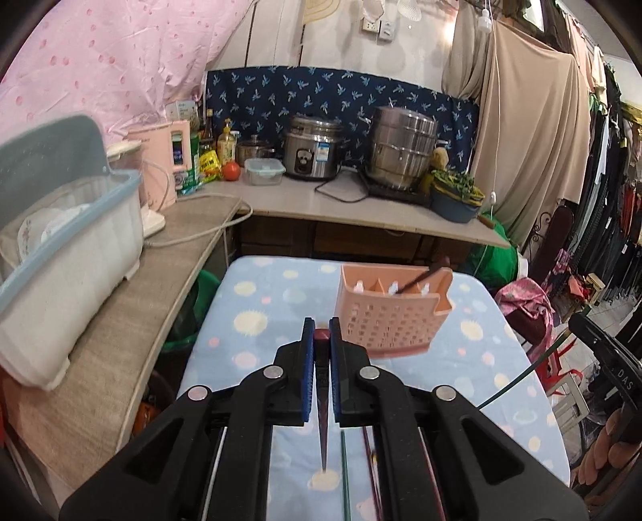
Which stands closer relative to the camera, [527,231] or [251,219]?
[251,219]

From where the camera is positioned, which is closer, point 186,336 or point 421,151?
point 186,336

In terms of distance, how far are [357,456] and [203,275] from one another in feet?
2.231

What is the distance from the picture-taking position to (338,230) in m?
0.869

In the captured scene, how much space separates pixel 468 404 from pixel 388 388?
2.5 centimetres

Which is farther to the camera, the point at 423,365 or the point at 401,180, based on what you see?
the point at 401,180

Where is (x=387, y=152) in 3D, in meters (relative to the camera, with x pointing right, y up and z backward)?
(0.247, 0.411, -0.854)

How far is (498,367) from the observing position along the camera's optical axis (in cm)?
36.7

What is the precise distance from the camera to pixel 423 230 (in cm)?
78.1

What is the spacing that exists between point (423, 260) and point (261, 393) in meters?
1.063

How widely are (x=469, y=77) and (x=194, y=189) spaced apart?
1453mm

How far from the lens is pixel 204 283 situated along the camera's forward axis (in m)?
0.728

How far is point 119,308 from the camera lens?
0.303 metres

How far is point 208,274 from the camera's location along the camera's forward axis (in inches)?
29.27

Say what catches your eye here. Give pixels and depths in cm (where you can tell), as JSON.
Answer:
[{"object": "pink perforated plastic utensil basket", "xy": [391, 317], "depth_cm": 33.6}, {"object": "dark red tapered chopstick", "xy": [322, 417]}, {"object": "bench", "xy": [257, 305], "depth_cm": 46.1}]

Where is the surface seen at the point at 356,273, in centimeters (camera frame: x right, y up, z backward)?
(5.1, -2.1, -36.3)

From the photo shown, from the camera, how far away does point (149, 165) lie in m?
0.495

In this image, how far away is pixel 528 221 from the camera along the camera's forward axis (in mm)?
1096
